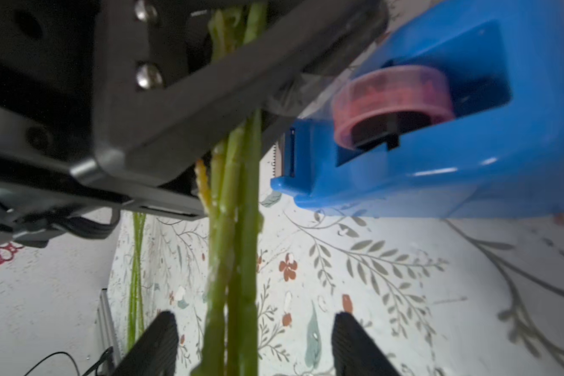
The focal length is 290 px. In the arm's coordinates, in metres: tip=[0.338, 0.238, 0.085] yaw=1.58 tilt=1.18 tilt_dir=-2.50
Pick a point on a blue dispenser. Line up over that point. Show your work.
Blue dispenser: at (492, 115)
Spot straight below the gripper: (382, 320)
Error right in the picture ≈ 0.070 m
Error up in the picture ≈ 0.049 m
Picture right, in the arm's axes = (cos(yaw), sin(yaw)) = (cos(1.58), sin(1.58)) = (-0.009, 1.000)
Picture up, in the arm's axes = (-sin(yaw), cos(yaw)) = (-1.000, -0.009)
Move = error right × picture right + error up × picture up = 0.070 × (-0.009, 1.000) + 0.049 × (-1.000, -0.009) = (-0.050, 0.070) m
New position = tip + move = (0.338, 0.238) + (-0.050, 0.070) = (0.288, 0.308) m
Length of the move = √((-0.050)² + 0.070²) = 0.086 m
Lined up to begin with (within 0.02 m)? 0.086 ≥ 0.02, so no
